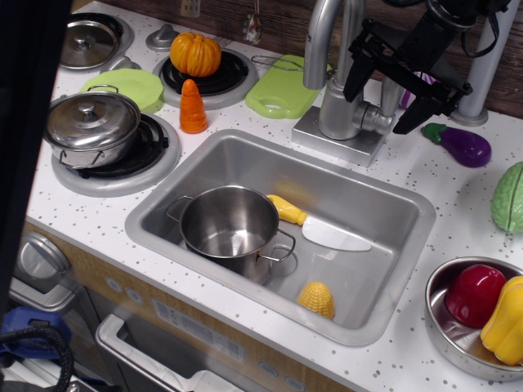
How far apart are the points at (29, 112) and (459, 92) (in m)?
0.344
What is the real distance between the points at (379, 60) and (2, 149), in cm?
33.1
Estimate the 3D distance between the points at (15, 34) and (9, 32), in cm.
0.2
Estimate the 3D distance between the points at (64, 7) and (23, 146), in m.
0.044
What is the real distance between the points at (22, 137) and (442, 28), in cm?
31.5
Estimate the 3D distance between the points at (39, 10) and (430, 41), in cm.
31.2
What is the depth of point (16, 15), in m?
0.131
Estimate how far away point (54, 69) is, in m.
0.146
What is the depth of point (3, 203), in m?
0.158
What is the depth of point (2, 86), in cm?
13.8
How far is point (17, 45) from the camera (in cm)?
13.5
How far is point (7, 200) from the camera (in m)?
0.159
